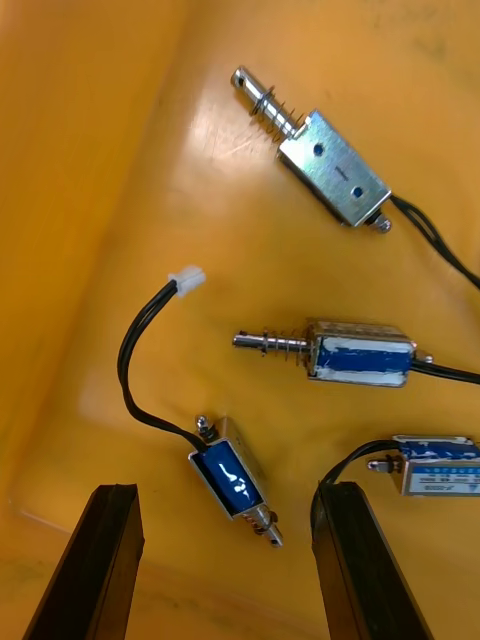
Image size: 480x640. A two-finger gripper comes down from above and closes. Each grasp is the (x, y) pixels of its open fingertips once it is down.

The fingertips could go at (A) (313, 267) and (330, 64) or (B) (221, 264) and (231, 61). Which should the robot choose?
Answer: A

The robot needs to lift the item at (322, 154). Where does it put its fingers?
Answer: [[264, 204], [357, 106]]

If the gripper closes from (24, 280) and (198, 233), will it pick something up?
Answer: No

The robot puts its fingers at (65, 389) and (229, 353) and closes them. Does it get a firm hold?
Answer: Yes

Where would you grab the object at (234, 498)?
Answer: [[93, 407], [239, 387]]

